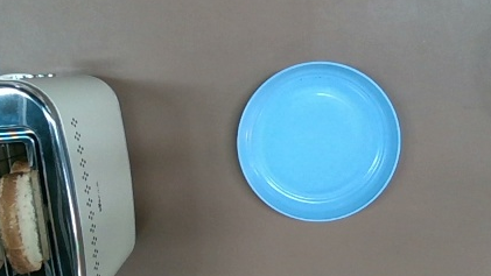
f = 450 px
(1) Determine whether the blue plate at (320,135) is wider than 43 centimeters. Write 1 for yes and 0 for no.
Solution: 0
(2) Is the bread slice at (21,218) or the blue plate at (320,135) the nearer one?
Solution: The bread slice sits closer.
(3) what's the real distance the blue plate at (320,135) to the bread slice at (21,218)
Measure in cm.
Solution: Approximately 34.1 centimeters.
